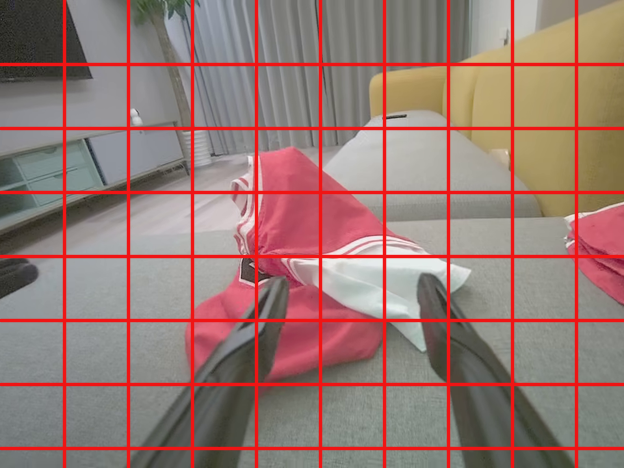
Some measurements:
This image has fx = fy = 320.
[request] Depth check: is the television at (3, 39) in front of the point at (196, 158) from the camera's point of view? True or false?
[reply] True
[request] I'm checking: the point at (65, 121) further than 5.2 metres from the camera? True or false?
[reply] False
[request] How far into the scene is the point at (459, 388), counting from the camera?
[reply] 0.07 metres
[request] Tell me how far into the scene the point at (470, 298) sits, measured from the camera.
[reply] 0.27 metres
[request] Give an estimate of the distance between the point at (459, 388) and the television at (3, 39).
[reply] 3.05 metres
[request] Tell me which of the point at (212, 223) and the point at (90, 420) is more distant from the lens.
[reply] The point at (212, 223)
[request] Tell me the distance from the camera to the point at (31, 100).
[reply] 2.35 metres
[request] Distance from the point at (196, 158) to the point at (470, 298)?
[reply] 3.67 metres
